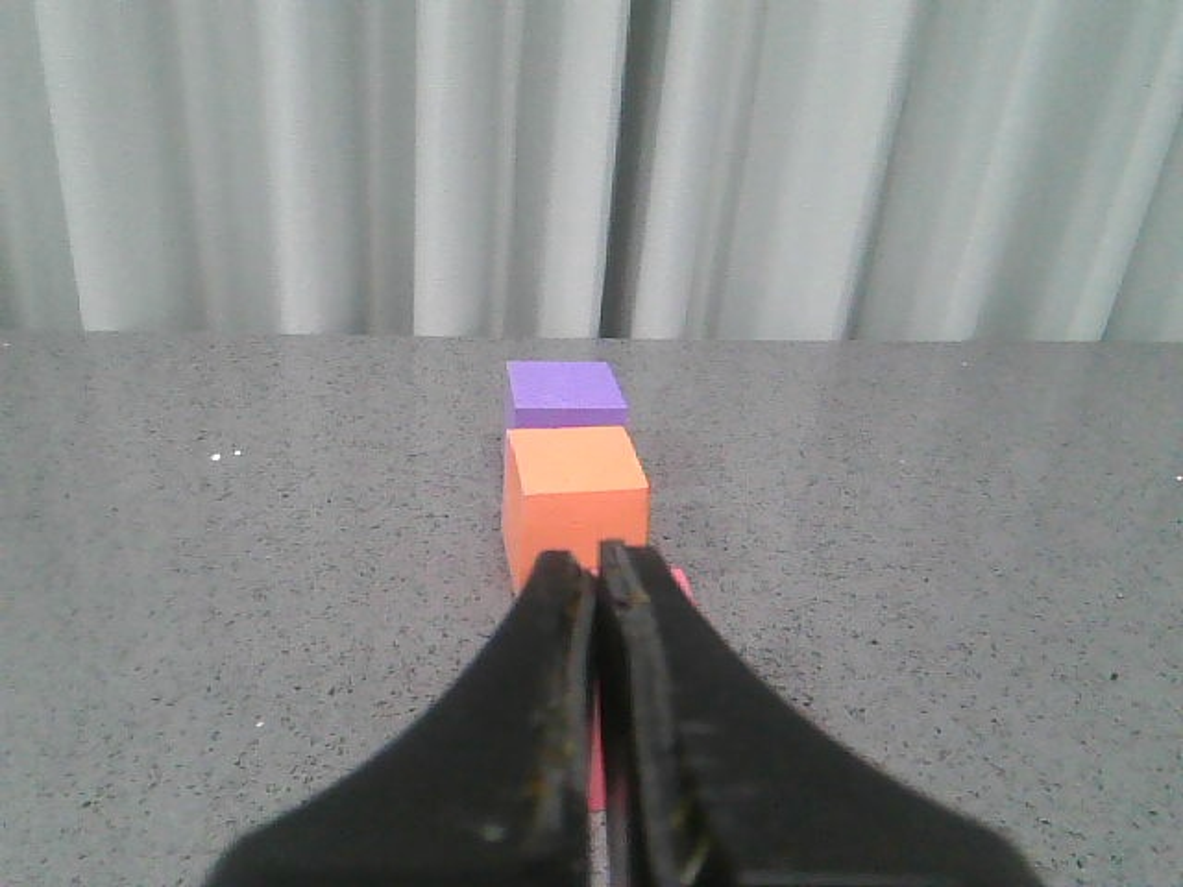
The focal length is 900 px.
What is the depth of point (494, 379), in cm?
63.6
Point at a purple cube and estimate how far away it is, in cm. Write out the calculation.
Position in the image: (551, 392)
Opposite edges: (507, 394), (621, 394)
Apparent size = 621 − 507 = 114 px
Actual size ≈ 6.2 cm
Depth = focal length × actual size / apparent size = 900 × 6.2 / 114 = 48.9 cm
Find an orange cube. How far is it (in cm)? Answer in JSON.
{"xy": [577, 485], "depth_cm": 40.6}
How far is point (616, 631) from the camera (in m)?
0.099
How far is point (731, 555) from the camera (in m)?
0.473
